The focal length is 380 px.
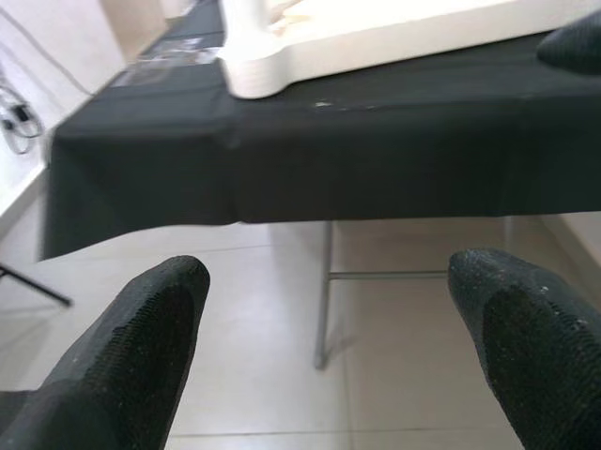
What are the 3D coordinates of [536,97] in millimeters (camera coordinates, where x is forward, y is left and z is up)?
(254, -158, 87)

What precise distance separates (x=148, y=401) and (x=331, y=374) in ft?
2.795

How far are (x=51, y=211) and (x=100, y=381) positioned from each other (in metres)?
0.356

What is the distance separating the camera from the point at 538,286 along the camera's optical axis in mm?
72

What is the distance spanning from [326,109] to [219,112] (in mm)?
86

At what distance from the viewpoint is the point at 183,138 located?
299 mm

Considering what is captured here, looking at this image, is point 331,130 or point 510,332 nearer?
point 510,332

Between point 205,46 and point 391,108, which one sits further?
point 205,46

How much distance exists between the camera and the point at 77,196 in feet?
1.135

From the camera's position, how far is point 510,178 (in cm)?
27.4

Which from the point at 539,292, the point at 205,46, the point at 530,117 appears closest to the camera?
the point at 539,292

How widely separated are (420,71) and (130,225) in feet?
0.953

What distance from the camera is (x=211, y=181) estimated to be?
0.312 meters

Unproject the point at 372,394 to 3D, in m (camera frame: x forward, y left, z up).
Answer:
(0.821, -0.152, -0.366)

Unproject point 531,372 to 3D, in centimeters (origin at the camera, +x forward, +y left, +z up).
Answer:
(6.9, -4.2, -2.7)

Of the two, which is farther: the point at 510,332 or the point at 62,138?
the point at 62,138

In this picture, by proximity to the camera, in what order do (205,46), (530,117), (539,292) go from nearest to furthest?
(539,292) < (530,117) < (205,46)

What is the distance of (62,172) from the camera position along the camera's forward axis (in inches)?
13.14

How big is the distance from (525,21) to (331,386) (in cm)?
75.3

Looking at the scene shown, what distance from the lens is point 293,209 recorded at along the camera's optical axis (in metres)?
0.309

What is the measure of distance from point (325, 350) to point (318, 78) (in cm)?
71.4

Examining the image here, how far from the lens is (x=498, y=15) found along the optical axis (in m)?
0.311

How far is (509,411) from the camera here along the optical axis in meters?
0.076
